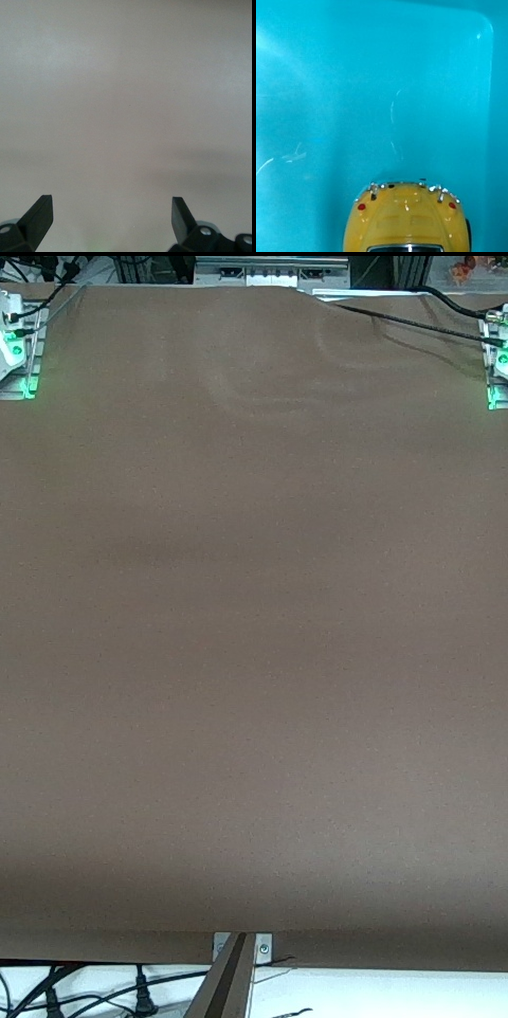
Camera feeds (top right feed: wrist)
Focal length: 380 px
Compute the depth of the surface at [326, 140] in camera coordinates. Measure in millimetres. Roughly is fine.
162 millimeters
distance from camera to the surface at [301, 33], in millimetres? Roughly is fine.
159 millimeters
What's the as-the-crow-flies distance from the surface at [385, 239] to the surface at [504, 81], in millimetres? Roughly is fine.
82 millimeters
Has the surface at [439, 91] got more than 300 millimeters of space between it and the camera?
No
what is distance of the surface at [504, 81] to the camera
Measure in millimetres. Roughly is fine.
157 millimeters
i need the depth for the surface at [489, 158]
Measure in millimetres. Roughly is fine.
168 millimeters
Which of the surface at [282, 16] and the surface at [385, 239] is at the greater distance from the camera?
The surface at [282, 16]
